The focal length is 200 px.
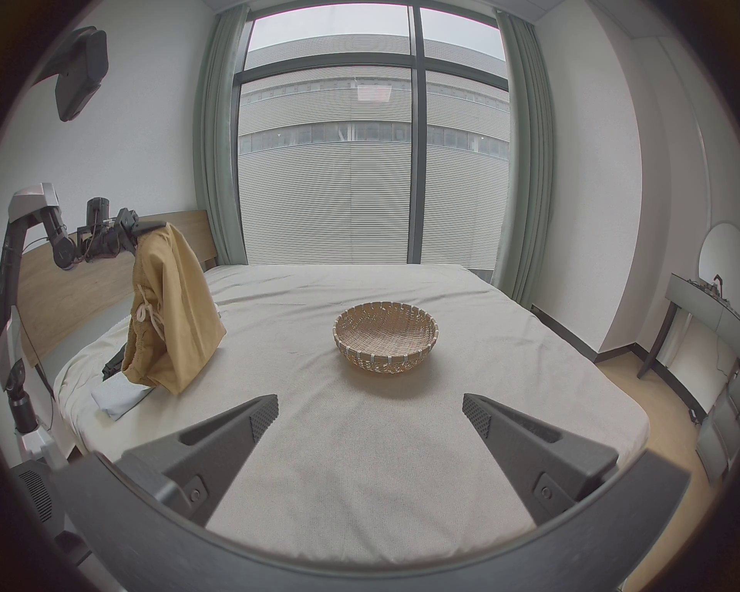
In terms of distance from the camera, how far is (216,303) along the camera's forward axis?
0.79 m

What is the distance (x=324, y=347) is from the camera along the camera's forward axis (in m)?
0.56

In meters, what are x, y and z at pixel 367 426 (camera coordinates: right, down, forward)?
(-0.005, 0.241, 0.332)

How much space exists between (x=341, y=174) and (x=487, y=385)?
1535 millimetres

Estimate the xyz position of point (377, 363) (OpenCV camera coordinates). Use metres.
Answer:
(0.016, 0.144, 0.416)

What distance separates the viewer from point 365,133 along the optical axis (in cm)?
122.4

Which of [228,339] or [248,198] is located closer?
[228,339]

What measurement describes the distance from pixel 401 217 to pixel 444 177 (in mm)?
444

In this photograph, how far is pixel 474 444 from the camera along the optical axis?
27.7 cm

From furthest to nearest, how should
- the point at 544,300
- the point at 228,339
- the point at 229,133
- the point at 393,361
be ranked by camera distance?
the point at 544,300
the point at 229,133
the point at 228,339
the point at 393,361

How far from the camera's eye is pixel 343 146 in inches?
49.38

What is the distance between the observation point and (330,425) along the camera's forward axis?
0.33 meters

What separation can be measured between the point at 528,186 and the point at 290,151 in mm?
1814

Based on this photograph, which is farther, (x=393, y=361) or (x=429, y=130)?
(x=429, y=130)

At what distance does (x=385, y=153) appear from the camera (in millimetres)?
1295

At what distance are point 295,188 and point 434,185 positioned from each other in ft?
3.39

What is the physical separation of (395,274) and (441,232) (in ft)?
1.84

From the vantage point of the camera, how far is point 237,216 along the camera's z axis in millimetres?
1287

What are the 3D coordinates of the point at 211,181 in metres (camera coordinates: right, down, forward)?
(-1.175, -0.851, 1.104)

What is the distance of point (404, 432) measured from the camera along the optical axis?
1.039 feet

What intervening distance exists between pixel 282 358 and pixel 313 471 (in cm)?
31.8

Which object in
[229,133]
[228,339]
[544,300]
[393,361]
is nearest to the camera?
[393,361]
